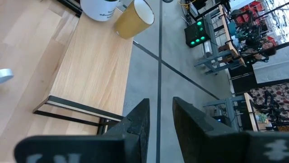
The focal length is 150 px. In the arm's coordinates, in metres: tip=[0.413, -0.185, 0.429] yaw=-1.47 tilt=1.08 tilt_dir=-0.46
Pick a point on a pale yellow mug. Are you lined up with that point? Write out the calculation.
Pale yellow mug: pixel (135, 18)
Where the gripper would land if lowered vertically: (30, 142)
Gap right in the image: about 0.115 m
Gap up in the image: about 0.344 m
Image right, in the arm's axes = (cos(yaw), sin(yaw)) = (cos(-1.47), sin(-1.47)) = (0.101, -0.995)
Image up, in the arm's axes = (-sin(yaw), cos(yaw)) = (0.995, 0.101)
Move = gap right * image right + gap up * image up = 0.115 * (0.101, -0.995) + 0.344 * (0.995, 0.101) = (0.354, -0.080) m
New position = tip + move = (0.413, -0.185) + (0.354, -0.080) = (0.767, -0.265) m
Distance to move = sqrt(0.354^2 + (-0.080)^2) = 0.363 m
Lined up (within 0.02 m)? 0.363 >= 0.02, so no
